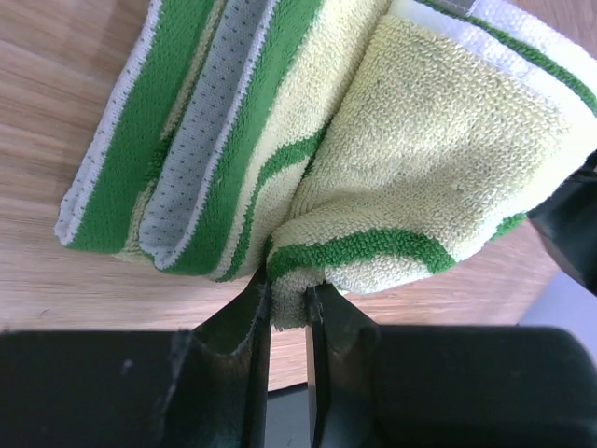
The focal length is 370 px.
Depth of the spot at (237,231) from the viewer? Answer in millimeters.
125
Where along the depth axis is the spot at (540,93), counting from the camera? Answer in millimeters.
118
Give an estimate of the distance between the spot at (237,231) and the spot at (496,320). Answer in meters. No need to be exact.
0.52
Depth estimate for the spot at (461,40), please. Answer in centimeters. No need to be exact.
12
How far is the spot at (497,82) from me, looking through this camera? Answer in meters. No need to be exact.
0.12
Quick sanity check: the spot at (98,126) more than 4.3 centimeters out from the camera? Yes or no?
Yes.
